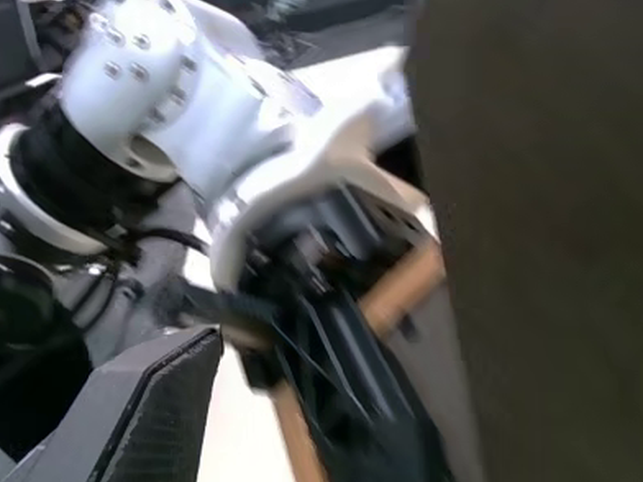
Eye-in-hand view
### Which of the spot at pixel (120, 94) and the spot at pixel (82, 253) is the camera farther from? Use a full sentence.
Between the spot at pixel (120, 94) and the spot at pixel (82, 253), the greater distance from the camera belongs to the spot at pixel (82, 253).

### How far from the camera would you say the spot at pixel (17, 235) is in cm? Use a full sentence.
The estimated depth of the spot at pixel (17, 235) from the camera is 28.8cm.

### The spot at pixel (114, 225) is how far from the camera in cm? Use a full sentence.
In camera coordinates, the spot at pixel (114, 225) has a depth of 29.1cm.

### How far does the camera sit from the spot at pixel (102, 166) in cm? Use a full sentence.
The distance from the camera to the spot at pixel (102, 166) is 26.4cm.

